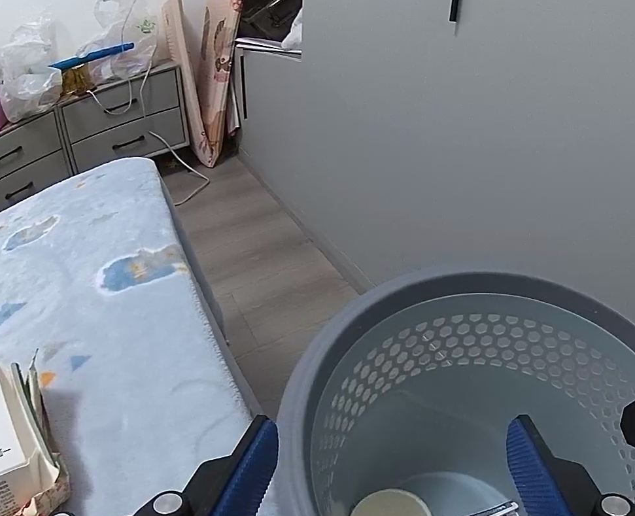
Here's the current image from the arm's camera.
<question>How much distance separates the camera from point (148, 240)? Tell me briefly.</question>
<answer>I'd estimate 348 millimetres.</answer>
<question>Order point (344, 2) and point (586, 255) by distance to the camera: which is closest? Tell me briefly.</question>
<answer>Point (586, 255), I think.</answer>
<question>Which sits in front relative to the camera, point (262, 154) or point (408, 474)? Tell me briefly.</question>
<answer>Closer: point (408, 474)</answer>
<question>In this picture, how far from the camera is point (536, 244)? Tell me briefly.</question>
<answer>That's 441 millimetres.</answer>
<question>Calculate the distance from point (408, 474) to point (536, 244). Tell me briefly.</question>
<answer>Around 311 millimetres.</answer>
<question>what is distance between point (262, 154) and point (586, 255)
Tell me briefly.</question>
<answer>It comes to 1165 millimetres.</answer>
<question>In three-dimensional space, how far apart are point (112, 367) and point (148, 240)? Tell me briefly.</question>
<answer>I get 145 millimetres.</answer>
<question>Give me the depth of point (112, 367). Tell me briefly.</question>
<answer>It's roughly 232 millimetres from the lens.</answer>
